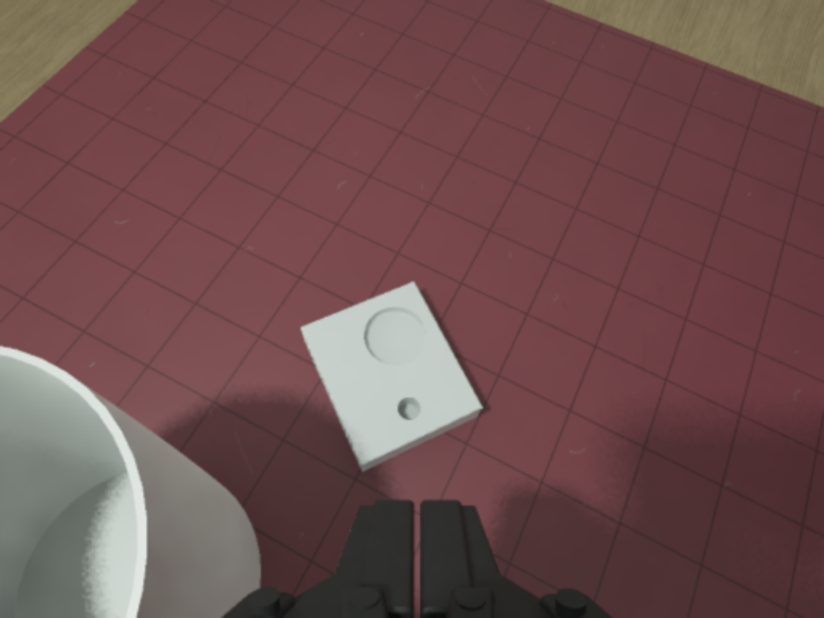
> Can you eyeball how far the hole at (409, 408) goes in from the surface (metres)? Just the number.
0.010
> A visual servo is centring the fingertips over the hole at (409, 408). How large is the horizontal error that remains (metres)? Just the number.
0.057
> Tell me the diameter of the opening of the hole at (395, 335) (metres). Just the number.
0.028
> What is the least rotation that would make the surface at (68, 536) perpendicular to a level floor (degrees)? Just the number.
90
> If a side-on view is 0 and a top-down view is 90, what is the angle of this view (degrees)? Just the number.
64
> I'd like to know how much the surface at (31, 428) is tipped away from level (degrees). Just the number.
89
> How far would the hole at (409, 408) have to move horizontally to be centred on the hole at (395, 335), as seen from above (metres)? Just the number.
0.033
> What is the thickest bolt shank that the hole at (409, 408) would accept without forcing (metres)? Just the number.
0.010
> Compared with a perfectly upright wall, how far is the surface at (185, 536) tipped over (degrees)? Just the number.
0
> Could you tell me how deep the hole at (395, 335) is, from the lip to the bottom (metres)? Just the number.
0.004
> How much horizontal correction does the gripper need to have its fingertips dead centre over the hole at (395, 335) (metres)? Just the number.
0.090
